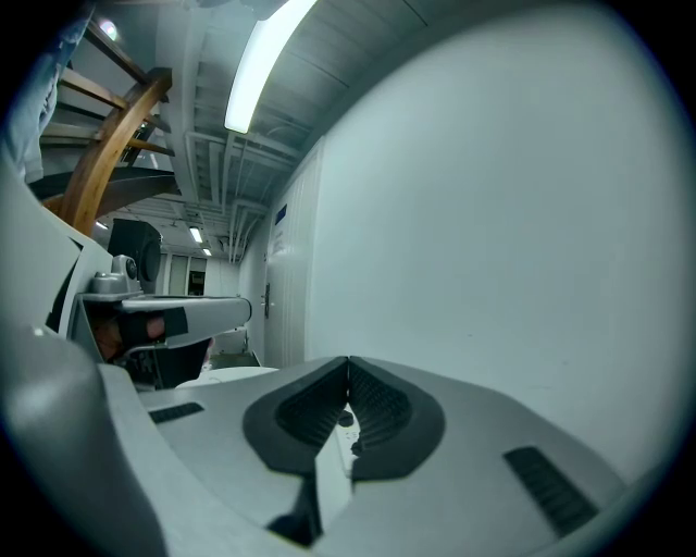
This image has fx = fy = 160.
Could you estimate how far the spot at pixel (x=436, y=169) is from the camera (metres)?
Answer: 0.326 metres
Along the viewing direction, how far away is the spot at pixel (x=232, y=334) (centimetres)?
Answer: 244.3 centimetres
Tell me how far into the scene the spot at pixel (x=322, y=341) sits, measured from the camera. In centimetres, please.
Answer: 63.3 centimetres
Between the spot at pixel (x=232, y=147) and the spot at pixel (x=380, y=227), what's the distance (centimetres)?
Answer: 140.3 centimetres
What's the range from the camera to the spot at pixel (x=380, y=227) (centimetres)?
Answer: 45.6 centimetres
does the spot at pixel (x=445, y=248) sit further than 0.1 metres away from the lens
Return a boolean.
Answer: True
